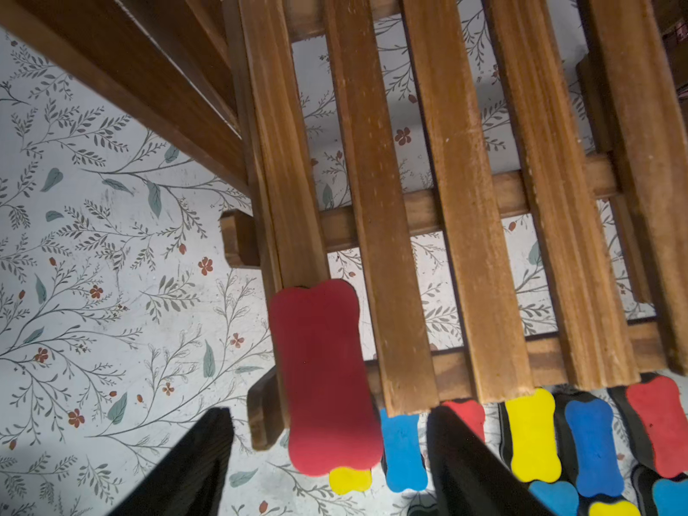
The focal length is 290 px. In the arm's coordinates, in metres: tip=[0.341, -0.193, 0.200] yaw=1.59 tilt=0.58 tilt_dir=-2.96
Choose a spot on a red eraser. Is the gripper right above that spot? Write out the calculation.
Red eraser: pixel (335, 437)
Going straight down, the gripper lands at: (328, 405)
Offset right in the image ≈ 0.003 m
Offset up in the image ≈ -0.011 m
Image right, in the arm's axes = (cos(yaw), sin(yaw)) = (cos(1.59), sin(1.59)) = (-0.019, 1.000)
Image up, in the arm's axes = (-sin(yaw), cos(yaw)) = (-1.000, -0.019)
Move = offset right × image right + offset up × image up = 0.003 × (-0.019, 1.000) + (-0.011) × (-1.000, -0.019) = (0.011, 0.003) m
Target = tip + move = (0.341, -0.193) + (0.011, 0.003) = (0.352, -0.190) m
Distance to move = √(0.011² + 0.003²) = 0.011 m
Lined up (within 0.02 m)? 0.011 < 0.02, so yes
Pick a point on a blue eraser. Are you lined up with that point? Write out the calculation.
Blue eraser: pixel (406, 475)
Going straight down, the gripper lands at: (328, 405)
Offset right in the image ≈ 0.053 m
Offset up in the image ≈ -0.111 m
Image right, in the arm's axes = (cos(yaw), sin(yaw)) = (cos(1.59), sin(1.59)) = (-0.019, 1.000)
Image up, in the arm's axes = (-sin(yaw), cos(yaw)) = (-1.000, -0.019)
Move = offset right × image right + offset up × image up = 0.053 × (-0.019, 1.000) + (-0.111) × (-1.000, -0.019) = (0.110, 0.055) m
Target = tip + move = (0.341, -0.193) + (0.110, 0.055) = (0.451, -0.138) m
Distance to move = √(0.110² + 0.055²) = 0.123 m
Lined up (within 0.02 m)? 0.123 ≥ 0.02, so no
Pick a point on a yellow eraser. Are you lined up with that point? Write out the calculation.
Yellow eraser: pixel (535, 463)
Going straight down, the gripper lands at: (328, 405)
Offset right in the image ≈ 0.156 m
Offset up in the image ≈ -0.094 m
Image right, in the arm's axes = (cos(yaw), sin(yaw)) = (cos(1.59), sin(1.59)) = (-0.019, 1.000)
Image up, in the arm's axes = (-sin(yaw), cos(yaw)) = (-1.000, -0.019)
Move = offset right × image right + offset up × image up = 0.156 × (-0.019, 1.000) + (-0.094) × (-1.000, -0.019) = (0.091, 0.158) m
Target = tip + move = (0.341, -0.193) + (0.091, 0.158) = (0.432, -0.035) m
Distance to move = √(0.091² + 0.158²) = 0.182 m
Lined up (within 0.02 m)? 0.182 ≥ 0.02, so no
